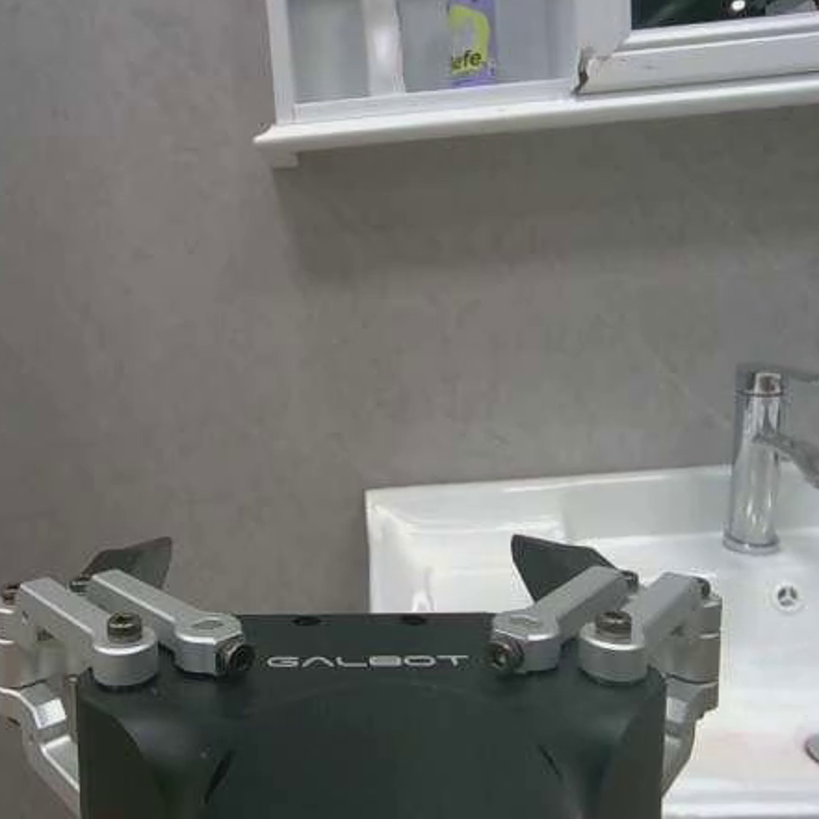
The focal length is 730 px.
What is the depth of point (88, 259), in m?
0.83
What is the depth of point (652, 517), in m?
0.80
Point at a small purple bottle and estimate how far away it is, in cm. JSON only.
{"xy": [474, 6], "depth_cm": 68.1}
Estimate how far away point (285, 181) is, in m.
0.80
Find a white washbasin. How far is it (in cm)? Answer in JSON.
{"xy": [808, 610], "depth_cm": 69.8}
